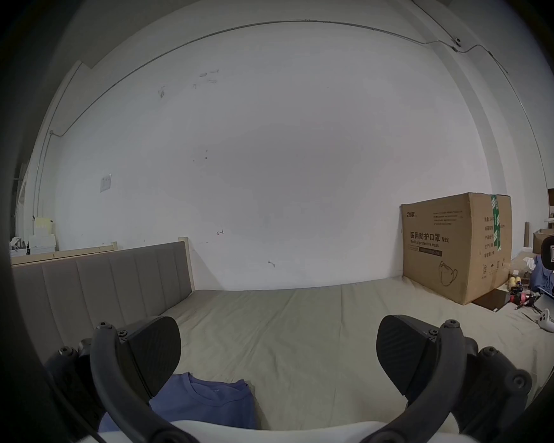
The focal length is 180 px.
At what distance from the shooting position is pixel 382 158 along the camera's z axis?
1.080m

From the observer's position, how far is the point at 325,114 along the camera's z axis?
1123 millimetres

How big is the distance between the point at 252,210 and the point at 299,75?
117.2cm

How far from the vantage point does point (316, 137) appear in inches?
44.37

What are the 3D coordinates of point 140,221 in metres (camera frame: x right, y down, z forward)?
(-1.160, -0.015, 1.240)

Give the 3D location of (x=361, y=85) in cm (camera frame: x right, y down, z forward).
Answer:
(68.1, -113.0, 109.3)

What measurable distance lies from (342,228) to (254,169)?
0.693 m

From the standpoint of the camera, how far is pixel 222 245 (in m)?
1.171

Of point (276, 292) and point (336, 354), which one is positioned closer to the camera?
point (336, 354)

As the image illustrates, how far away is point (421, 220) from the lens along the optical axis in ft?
2.752

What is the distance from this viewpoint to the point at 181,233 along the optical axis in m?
1.200

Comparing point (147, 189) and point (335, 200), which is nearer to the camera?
point (335, 200)

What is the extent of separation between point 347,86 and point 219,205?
1.367 meters

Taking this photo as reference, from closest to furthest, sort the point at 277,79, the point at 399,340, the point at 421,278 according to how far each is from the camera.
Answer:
1. the point at 399,340
2. the point at 421,278
3. the point at 277,79

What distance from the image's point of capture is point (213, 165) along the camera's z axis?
3.897 ft

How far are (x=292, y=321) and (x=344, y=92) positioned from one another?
1560mm

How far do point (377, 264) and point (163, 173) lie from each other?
1.736m

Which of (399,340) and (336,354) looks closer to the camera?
(399,340)

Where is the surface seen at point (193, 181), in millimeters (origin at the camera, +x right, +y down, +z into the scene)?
(-608, -297, 1200)

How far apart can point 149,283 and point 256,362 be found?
2.183ft

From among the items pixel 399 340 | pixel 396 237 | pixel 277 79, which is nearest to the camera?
pixel 399 340

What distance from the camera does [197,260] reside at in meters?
1.185

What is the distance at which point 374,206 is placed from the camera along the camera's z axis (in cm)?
108.4
